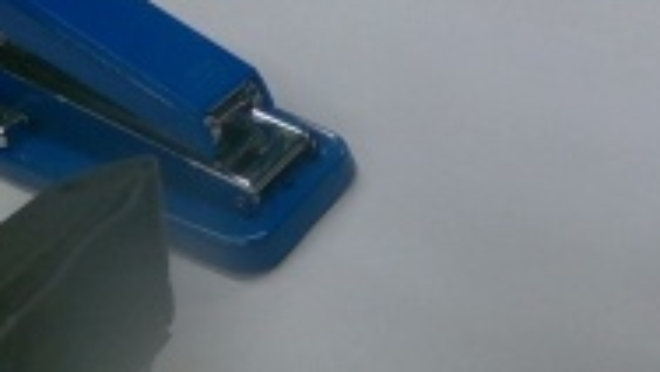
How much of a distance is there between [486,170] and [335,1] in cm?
10.7

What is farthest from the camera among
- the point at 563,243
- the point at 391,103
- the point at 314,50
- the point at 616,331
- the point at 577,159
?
the point at 314,50

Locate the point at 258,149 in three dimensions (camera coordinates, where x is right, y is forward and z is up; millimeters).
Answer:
(-18, 203, 10)

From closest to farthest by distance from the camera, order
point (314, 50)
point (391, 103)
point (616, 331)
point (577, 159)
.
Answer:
point (616, 331), point (577, 159), point (391, 103), point (314, 50)

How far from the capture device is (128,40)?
0.200 meters

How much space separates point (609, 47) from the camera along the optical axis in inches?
9.79

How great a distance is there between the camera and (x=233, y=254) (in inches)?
7.59

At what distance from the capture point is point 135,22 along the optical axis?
0.667 feet

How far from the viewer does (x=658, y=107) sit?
0.225 meters

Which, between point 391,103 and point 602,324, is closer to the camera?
point 602,324

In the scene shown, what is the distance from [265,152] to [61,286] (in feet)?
0.424

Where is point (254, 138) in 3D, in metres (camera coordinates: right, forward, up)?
(-0.019, 0.206, 0.013)

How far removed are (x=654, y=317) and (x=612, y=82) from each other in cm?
9.1

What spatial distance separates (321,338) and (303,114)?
0.273 ft

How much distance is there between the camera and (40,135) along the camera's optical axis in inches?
8.92

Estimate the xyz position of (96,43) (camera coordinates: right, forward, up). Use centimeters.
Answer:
(-5.7, 19.9, 3.6)

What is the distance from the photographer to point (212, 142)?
0.191 m

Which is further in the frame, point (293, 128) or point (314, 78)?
point (314, 78)

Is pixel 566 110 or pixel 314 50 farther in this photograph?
pixel 314 50

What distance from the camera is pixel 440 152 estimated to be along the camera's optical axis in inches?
8.72

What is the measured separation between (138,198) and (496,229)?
126 mm

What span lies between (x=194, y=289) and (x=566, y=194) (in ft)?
0.329

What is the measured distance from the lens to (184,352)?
184 mm
